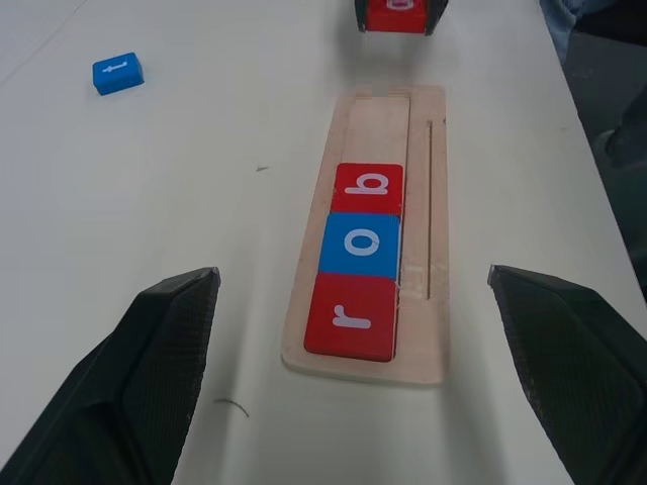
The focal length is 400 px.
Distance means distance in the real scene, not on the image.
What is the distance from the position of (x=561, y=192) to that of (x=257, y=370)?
0.16 meters

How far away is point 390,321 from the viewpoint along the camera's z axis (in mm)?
143

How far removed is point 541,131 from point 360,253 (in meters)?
0.12

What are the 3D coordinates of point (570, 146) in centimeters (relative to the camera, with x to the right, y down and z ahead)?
(12.5, -5.0, 19.8)

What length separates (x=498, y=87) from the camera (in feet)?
0.76

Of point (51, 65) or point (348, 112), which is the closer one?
point (348, 112)

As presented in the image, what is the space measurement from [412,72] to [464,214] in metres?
0.12

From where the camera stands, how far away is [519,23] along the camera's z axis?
10.54 inches

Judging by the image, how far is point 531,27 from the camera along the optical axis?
0.26m

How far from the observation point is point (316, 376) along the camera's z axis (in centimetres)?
14.4

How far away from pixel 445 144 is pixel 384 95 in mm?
54

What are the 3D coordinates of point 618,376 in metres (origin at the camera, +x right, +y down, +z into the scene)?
(0.046, 0.021, 0.061)

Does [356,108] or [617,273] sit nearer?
[617,273]

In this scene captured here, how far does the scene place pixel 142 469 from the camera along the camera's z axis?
0.211ft

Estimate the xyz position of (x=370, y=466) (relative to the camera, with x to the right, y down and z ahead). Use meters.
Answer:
(0.015, 0.070, 0.126)

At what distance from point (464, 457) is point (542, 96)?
196mm

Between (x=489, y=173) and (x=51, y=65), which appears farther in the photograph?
(x=51, y=65)

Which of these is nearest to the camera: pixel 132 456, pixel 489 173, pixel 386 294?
pixel 132 456

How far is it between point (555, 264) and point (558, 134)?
0.08m

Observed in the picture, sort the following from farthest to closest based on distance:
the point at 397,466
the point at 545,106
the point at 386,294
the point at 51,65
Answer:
1. the point at 51,65
2. the point at 545,106
3. the point at 386,294
4. the point at 397,466

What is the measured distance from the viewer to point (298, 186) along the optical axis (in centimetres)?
20.1

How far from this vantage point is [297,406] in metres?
0.14

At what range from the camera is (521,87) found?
22.8 cm
